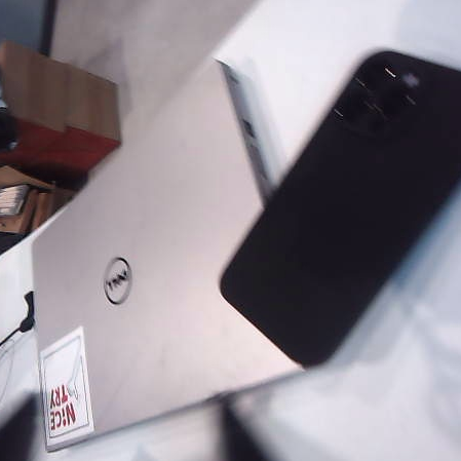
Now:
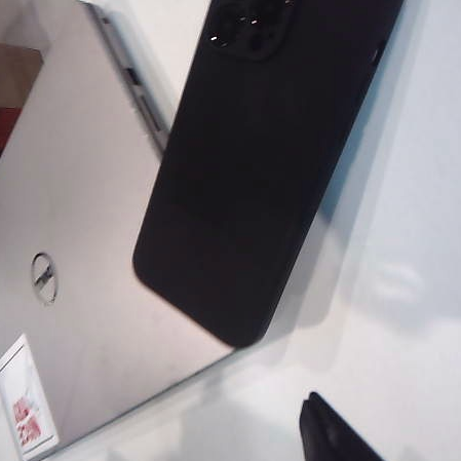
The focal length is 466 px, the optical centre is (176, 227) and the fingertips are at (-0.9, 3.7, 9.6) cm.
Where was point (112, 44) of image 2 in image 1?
[236, 100]
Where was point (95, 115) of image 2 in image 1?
[207, 152]
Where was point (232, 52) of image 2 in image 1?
[353, 129]
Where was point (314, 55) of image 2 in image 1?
[424, 145]
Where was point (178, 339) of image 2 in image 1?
[244, 352]
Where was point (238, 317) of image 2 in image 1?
[312, 340]
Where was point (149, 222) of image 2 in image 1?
[245, 249]
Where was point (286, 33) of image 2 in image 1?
[404, 124]
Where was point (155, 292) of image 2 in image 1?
[234, 308]
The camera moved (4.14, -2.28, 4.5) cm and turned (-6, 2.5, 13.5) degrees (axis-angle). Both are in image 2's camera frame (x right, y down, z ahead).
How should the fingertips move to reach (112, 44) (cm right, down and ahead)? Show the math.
Same point in image 1: (236, 100)
Lens distortion: small
Without the rotation = (236, 100) rotated by (6, -2.5, -13.5) degrees = (179, 38)
Shift in x = 179 - 112 = 67 px
Pixels from centre = 179 - 176 = 3 px
Depth = (focal length * move right - pixels from centre * move ahead) / shift = (466 * 4.14 - 3 * 4.5) / 67 = (1929.24 - 13.5) / 67 = 1915.74 / 67 = 28.6 cm
Right of the camera = (x - centre x) * depth / focal length = (112 - 176) * 28.6 / 466 = -3.9 cm
Down from the camera = (y - centre y) * depth / focal length = (44 - 227) * 28.6 / 466 = -11.2 cm
From the fingertips = (right, down, depth) - fingertips = (-3.9, -11.2, 28.6) - (-0.9, 3.7, 9.6) = (-3.0, -14.9, 19.0) cm
Between the fingers? no
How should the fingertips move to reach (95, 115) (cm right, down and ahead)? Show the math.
Same point in image 1: (207, 152)
Lens distortion: small
Without the rotation = (207, 152) rotated by (6, -2.5, -13.5) degrees = (163, 99)
Shift in x = 163 - 95 = 68 px
Pixels from centre = 163 - 176 = -13 px
Depth = (focal length * move right - pixels from centre * move ahead) / shift = (466 * 4.14 - (-13) * 4.5) / 68 = (1929.24 - (-58.5)) / 68 = 1987.74 / 68 = 29.2 cm
Right of the camera = (x - centre x) * depth / focal length = (95 - 176) * 29.2 / 466 = -5.1 cm
Down from the camera = (y - centre y) * depth / focal length = (115 - 227) * 29.2 / 466 = -7.0 cm
From the fingertips = (right, down, depth) - fingertips = (-5.1, -7.0, 29.2) - (-0.9, 3.7, 9.6) = (-4.2, -10.7, 19.6) cm
Between the fingers? no
